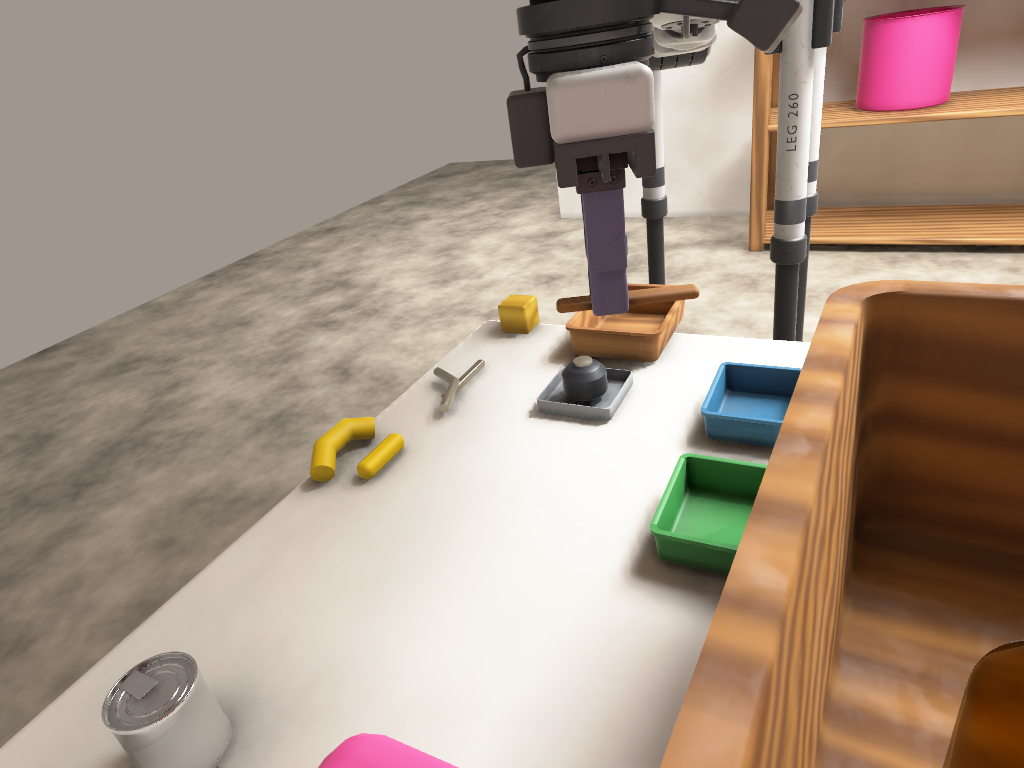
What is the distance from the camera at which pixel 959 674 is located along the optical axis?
40.9 cm

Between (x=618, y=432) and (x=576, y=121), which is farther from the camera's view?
(x=618, y=432)

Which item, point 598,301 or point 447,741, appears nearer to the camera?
point 598,301

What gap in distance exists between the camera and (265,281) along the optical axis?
3999 millimetres

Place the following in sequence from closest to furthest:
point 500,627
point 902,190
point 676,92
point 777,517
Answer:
point 777,517 < point 500,627 < point 902,190 < point 676,92

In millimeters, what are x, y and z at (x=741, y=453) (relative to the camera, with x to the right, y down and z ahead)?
(226, 68, 645)

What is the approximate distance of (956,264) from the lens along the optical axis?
2770mm

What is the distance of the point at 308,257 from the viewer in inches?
170.56

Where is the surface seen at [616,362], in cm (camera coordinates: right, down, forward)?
(13.5, -2.8, 84.6)

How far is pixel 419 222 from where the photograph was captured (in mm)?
4719

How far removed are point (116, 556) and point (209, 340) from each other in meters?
1.607

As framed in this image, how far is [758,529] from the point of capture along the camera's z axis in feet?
0.908

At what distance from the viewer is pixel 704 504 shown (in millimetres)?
584

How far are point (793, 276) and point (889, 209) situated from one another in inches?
105.10

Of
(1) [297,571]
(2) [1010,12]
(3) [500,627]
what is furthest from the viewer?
(2) [1010,12]

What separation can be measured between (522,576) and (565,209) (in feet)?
12.875

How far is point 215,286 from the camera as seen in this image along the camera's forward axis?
4.060 m

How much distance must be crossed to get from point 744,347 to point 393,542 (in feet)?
1.647

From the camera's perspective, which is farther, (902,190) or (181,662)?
(902,190)

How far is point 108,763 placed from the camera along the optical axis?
1.473 feet

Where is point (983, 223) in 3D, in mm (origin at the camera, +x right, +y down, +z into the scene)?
(2117, -721, 2942)

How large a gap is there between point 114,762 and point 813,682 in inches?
17.89

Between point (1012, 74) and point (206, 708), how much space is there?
385.7 cm
